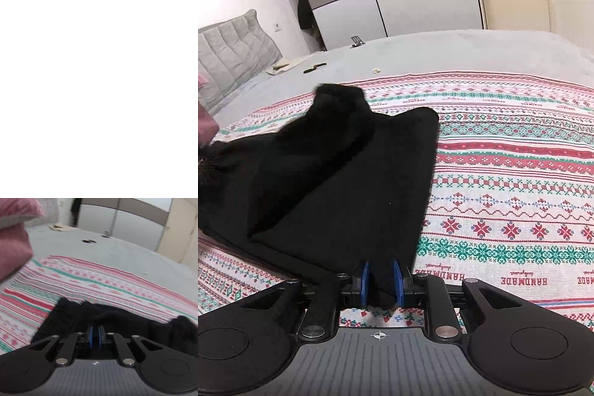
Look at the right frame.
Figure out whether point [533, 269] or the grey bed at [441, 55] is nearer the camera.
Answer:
point [533, 269]
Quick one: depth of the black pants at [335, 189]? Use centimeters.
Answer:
19.9
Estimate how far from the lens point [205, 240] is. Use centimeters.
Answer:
24.1
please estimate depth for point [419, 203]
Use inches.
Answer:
7.2
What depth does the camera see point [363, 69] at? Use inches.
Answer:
22.6
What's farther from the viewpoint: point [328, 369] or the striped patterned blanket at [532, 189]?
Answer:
striped patterned blanket at [532, 189]
